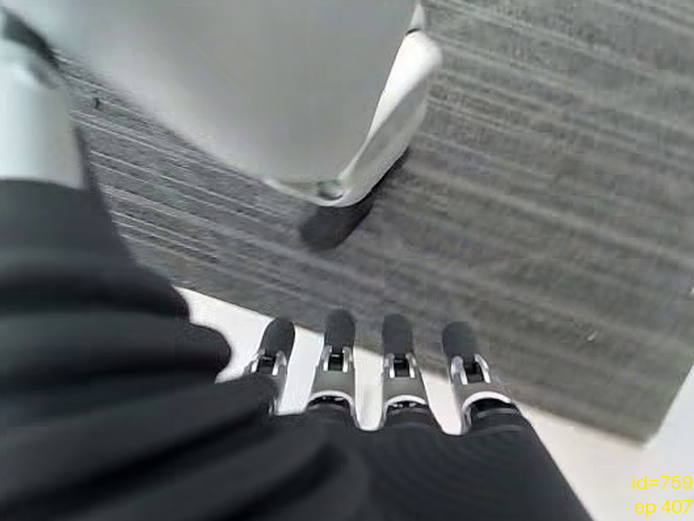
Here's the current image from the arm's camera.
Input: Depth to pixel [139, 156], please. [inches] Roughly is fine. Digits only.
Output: 22
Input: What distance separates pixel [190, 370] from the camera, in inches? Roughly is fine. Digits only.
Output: 3
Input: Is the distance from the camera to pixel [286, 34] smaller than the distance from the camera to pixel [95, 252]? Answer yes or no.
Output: no
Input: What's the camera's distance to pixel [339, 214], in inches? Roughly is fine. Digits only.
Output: 21
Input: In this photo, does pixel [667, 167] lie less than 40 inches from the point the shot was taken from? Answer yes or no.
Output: yes
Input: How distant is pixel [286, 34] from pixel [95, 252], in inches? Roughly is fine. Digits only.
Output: 4
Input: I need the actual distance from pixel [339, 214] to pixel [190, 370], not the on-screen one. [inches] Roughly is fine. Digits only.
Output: 19
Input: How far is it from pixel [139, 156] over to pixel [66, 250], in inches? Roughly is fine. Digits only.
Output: 23
